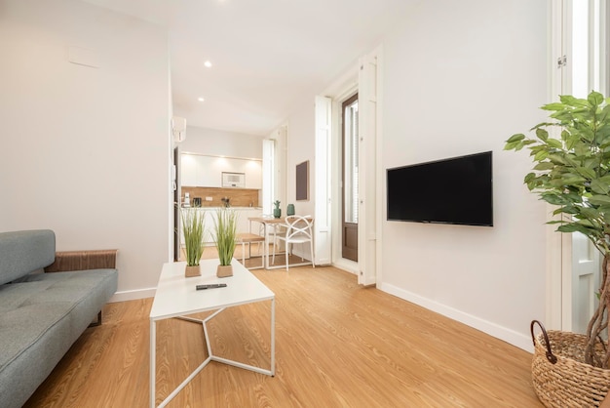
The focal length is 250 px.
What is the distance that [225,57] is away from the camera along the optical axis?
11.2 ft

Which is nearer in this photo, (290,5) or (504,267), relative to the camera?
(504,267)

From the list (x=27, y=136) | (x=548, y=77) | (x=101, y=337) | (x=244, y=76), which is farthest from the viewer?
(x=244, y=76)

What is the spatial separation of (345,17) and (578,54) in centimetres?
202

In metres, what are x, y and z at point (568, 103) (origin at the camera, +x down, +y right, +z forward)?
(-0.44, 1.16, 1.11)

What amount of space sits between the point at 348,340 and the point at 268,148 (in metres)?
5.57

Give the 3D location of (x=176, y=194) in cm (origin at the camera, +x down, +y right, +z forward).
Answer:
(-16, -219, 432)

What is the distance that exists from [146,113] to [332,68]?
2.54 metres

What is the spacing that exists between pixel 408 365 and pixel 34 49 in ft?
13.5

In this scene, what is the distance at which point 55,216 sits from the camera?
245 centimetres

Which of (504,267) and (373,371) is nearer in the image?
(373,371)

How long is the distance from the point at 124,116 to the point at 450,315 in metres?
3.72

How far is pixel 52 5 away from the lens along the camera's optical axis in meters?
2.45

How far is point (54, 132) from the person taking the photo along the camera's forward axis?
245 centimetres

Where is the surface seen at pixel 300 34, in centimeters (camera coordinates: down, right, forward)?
(-199, -5, 298)

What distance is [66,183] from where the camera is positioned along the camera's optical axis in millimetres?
2486

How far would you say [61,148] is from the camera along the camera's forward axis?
2.47 m

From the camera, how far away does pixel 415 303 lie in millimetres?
2541

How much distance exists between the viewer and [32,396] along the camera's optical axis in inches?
51.4

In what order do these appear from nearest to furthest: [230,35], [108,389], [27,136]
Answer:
[108,389] → [27,136] → [230,35]

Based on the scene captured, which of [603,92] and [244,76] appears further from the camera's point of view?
[244,76]

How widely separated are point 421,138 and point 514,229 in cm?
114

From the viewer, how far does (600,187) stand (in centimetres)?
104
